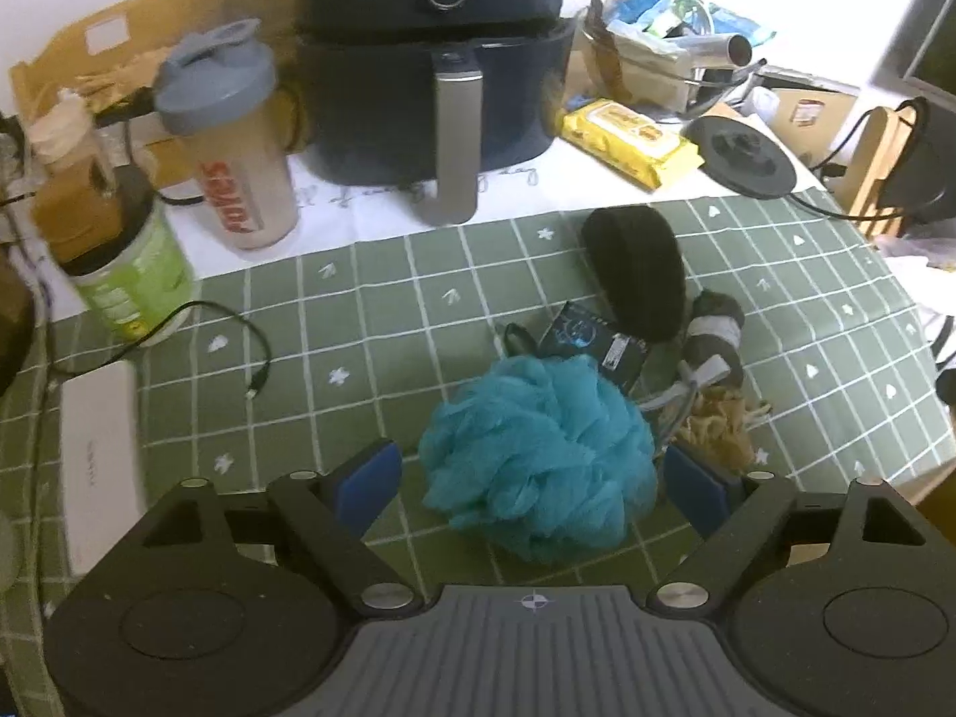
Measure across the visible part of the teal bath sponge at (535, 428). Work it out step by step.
True size ≈ 11.1 cm
Opposite edges: (533, 355), (541, 561)
Size in pixels = √((541 - 533)² + (561 - 355)²) = 206 px
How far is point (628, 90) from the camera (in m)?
0.520
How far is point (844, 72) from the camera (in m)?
0.888
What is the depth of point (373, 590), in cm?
6.1
